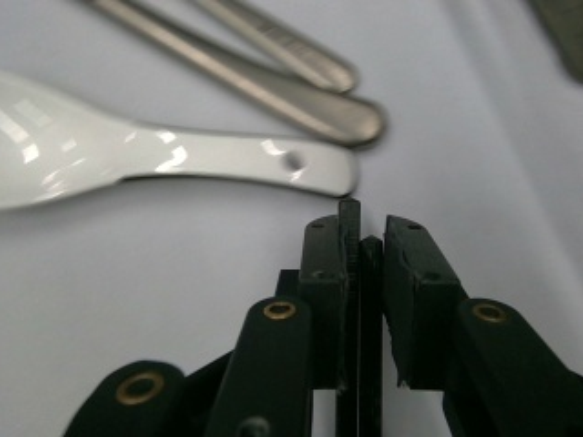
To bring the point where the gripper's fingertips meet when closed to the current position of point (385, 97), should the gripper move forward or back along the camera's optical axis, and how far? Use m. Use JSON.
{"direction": "forward", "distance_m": 0.021}

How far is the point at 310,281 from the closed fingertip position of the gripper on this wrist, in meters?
0.044

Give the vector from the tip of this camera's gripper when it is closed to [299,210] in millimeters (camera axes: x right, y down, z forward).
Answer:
(-15, -9, 12)

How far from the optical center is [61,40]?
0.469ft

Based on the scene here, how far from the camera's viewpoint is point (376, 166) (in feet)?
0.414

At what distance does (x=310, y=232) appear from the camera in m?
0.089

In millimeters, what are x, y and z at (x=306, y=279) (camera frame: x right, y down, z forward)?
(3, 11, 71)

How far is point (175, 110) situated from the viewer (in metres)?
0.134

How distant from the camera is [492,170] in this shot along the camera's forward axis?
124 millimetres

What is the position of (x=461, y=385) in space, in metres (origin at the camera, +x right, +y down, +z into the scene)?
(0.028, 0.027, 0.062)

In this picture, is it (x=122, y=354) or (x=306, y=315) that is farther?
(x=122, y=354)

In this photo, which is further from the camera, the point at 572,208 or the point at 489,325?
the point at 572,208

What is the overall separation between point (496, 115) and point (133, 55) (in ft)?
0.413

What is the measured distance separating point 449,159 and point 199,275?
3.40 inches

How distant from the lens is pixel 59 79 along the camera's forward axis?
5.46 inches

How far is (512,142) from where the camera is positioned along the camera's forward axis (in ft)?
0.414

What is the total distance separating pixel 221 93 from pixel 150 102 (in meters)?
0.023

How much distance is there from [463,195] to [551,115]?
4.5 cm

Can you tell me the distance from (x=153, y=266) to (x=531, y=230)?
116 mm

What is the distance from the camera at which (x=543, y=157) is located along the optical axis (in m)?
0.124

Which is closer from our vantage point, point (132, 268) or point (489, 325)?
point (489, 325)

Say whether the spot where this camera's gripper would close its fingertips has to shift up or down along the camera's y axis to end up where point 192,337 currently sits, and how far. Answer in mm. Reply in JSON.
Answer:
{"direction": "down", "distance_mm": 27}

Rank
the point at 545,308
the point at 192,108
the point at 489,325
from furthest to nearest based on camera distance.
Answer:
the point at 192,108 → the point at 545,308 → the point at 489,325

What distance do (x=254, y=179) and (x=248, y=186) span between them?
0.011 metres

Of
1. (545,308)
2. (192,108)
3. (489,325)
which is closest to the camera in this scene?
(489,325)

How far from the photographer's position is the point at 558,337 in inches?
4.32

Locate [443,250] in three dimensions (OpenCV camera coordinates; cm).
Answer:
(4.7, 1.0, 11.8)
